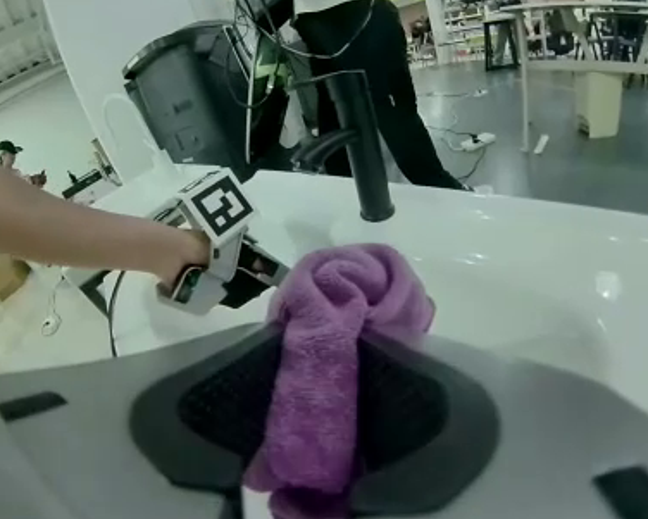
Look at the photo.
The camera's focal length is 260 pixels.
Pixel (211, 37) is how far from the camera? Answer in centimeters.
76.6 cm
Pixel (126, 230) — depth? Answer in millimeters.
226 mm
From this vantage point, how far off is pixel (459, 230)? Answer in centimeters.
26.6 cm
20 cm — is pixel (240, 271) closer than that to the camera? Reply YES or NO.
NO
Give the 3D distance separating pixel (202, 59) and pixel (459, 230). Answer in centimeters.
112.4 cm
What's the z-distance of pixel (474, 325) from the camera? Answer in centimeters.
20.2 cm
